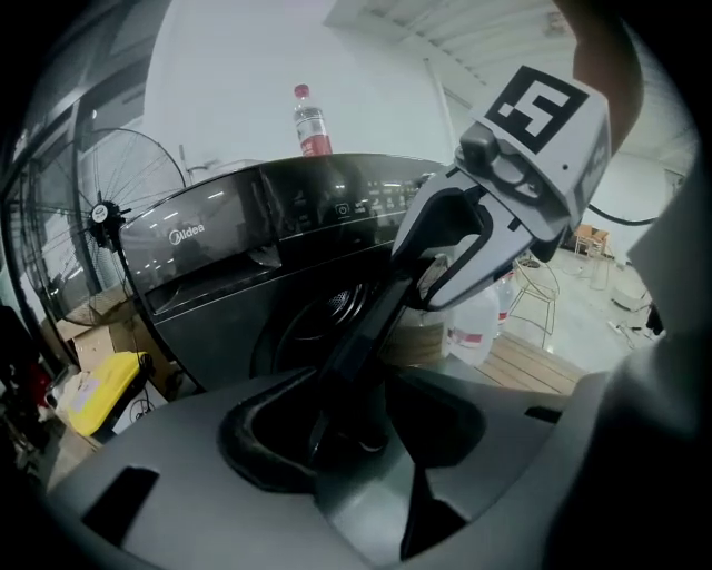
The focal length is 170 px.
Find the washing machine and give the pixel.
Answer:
[246, 262]

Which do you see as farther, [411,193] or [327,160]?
[411,193]

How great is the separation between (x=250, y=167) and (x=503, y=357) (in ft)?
4.407

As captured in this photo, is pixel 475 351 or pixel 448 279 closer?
pixel 448 279

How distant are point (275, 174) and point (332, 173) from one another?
70 mm

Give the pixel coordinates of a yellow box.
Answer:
[101,391]

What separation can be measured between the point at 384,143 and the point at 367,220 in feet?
3.814

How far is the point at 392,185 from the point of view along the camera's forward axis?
23.3cm

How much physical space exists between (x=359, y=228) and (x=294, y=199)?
0.310 ft

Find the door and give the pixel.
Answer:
(373, 324)

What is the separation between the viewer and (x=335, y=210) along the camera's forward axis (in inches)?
8.06

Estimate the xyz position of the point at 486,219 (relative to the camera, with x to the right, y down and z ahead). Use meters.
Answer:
(0.091, -0.045, 0.094)

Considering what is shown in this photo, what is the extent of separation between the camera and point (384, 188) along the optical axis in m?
0.228

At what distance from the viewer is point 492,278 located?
0.092 m

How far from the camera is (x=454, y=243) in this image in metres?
0.171

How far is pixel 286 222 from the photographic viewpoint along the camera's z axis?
0.185m

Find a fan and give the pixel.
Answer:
(106,213)

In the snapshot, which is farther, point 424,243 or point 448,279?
point 424,243

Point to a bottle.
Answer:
(309, 124)

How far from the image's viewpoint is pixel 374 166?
212 millimetres

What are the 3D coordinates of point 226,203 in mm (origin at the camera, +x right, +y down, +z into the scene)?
(-146, -95, 154)

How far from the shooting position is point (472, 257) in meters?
0.100
